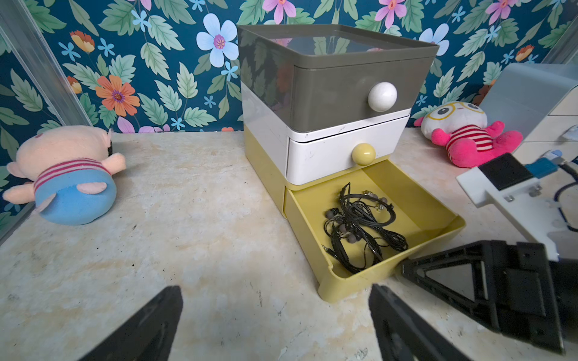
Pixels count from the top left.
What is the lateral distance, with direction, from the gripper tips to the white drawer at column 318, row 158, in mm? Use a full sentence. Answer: The side-to-side move that centers the gripper on the white drawer at column 318, row 158 is 48 mm to the right.
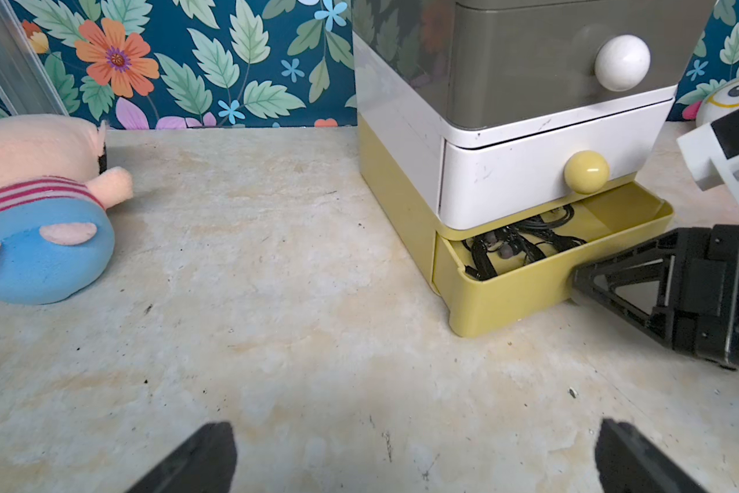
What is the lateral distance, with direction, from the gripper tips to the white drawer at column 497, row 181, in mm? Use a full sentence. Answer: The side-to-side move that centers the gripper on the white drawer at column 497, row 181 is 48 mm to the right.
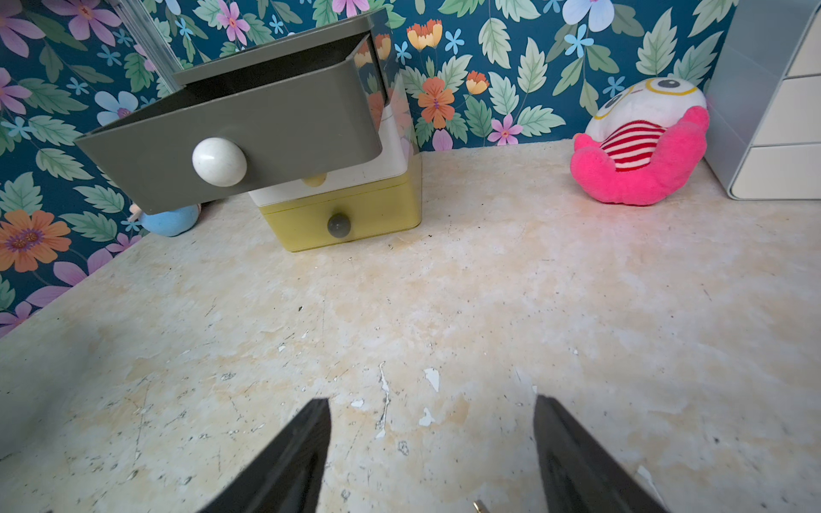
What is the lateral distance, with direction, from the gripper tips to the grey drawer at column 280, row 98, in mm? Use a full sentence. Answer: The side-to-side move that centers the gripper on the grey drawer at column 280, row 98 is 91 mm to the left.
